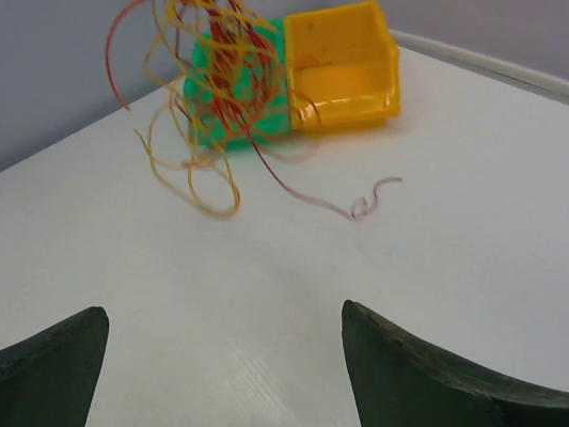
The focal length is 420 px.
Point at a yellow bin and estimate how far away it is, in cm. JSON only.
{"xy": [341, 48], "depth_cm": 57.6}
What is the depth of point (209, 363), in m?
0.35
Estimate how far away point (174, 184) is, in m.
0.51
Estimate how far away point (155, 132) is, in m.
0.59
